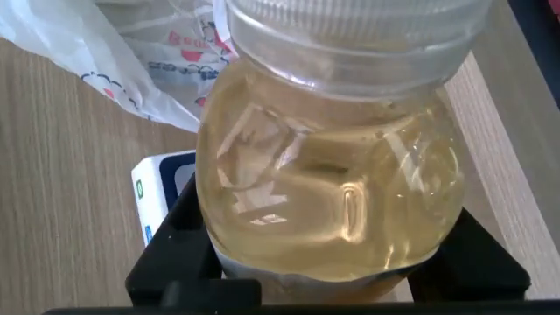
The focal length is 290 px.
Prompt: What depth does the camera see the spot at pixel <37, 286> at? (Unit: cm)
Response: around 23.7 cm

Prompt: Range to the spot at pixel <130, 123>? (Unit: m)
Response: around 0.314 m

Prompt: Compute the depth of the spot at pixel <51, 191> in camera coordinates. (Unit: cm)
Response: around 25.9 cm

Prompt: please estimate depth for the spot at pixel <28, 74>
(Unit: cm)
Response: around 27.6 cm

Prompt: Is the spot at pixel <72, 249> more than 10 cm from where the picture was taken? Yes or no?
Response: yes

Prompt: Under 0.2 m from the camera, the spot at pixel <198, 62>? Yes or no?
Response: no

